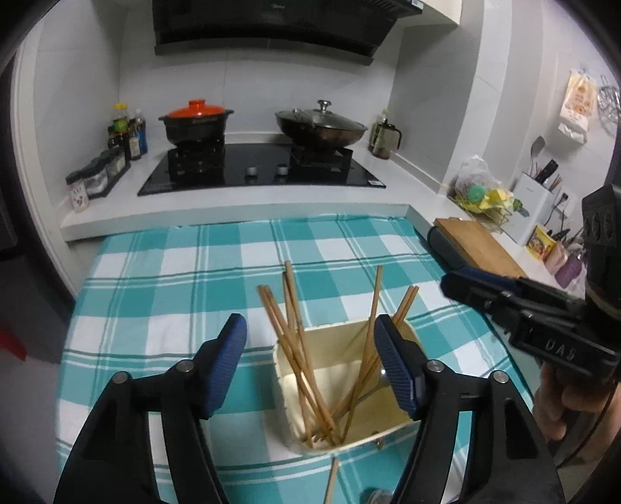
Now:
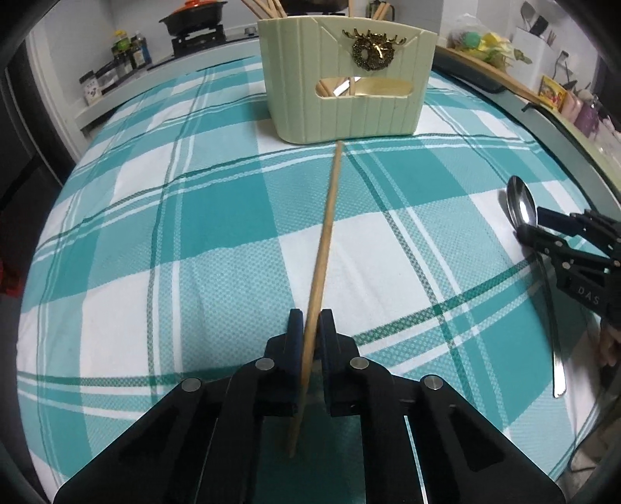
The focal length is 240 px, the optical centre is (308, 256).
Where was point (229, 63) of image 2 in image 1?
[225, 223]
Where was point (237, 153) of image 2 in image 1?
[253, 457]
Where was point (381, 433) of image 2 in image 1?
on the gripper
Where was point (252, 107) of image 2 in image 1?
[255, 379]
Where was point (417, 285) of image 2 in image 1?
out of view
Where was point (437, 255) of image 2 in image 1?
out of view
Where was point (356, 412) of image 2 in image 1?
on the gripper
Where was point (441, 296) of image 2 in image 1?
out of view
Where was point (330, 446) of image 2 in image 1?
out of view
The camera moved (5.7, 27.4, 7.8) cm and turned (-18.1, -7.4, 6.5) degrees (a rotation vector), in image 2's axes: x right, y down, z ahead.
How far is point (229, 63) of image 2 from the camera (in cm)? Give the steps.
In image 1: (225, 223)
Lens distortion: too large to triangulate
Depth ≈ 44.1 cm
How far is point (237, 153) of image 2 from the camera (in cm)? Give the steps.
In image 1: (253, 457)
Lens distortion: too large to triangulate
Depth ≈ 20.9 cm
